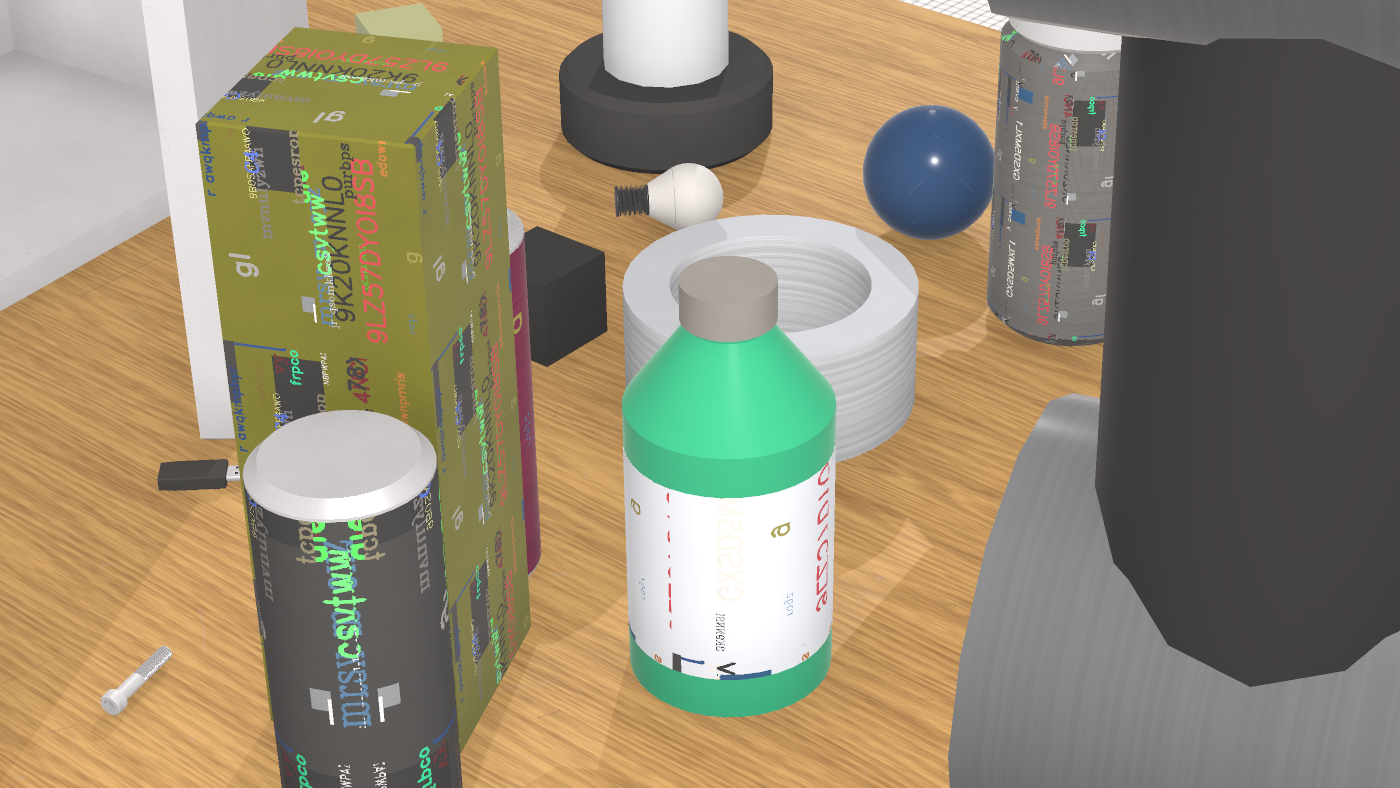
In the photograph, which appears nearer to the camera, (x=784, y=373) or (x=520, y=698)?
(x=784, y=373)

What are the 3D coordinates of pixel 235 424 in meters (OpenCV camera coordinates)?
(-0.137, 0.009, 0.752)

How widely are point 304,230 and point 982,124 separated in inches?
21.08

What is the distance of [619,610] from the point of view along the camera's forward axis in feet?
2.82

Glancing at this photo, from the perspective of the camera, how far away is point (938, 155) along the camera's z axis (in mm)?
1048

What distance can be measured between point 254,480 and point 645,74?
485 mm

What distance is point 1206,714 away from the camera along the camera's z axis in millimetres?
525

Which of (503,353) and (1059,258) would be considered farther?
(1059,258)

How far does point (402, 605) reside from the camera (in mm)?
699

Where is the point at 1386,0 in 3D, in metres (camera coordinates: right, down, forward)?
(0.113, -0.065, 0.419)

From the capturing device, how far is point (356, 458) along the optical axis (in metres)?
0.69

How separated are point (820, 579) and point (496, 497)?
0.345 feet

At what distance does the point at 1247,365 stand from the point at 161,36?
0.49 metres

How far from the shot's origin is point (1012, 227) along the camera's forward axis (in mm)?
987

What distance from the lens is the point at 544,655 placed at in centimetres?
83.9

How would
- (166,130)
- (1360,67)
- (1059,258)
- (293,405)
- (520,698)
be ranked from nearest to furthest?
(1360,67), (293,405), (520,698), (166,130), (1059,258)

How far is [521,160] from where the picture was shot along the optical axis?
1.15 meters
